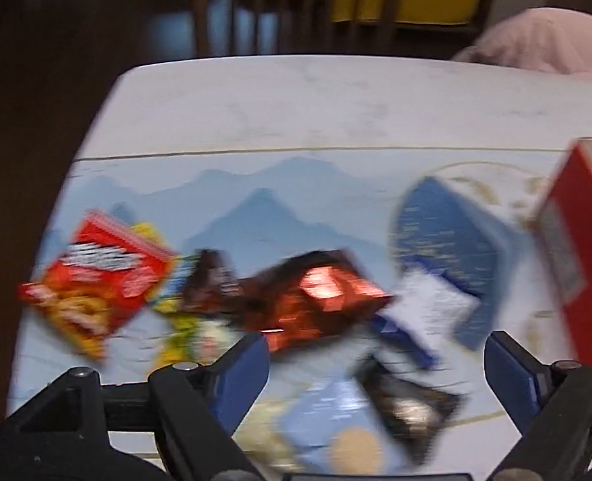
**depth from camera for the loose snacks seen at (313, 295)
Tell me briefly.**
Close to 321 mm.

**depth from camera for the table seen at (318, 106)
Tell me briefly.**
Close to 526 mm.

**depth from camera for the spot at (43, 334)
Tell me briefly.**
Close to 335 mm.

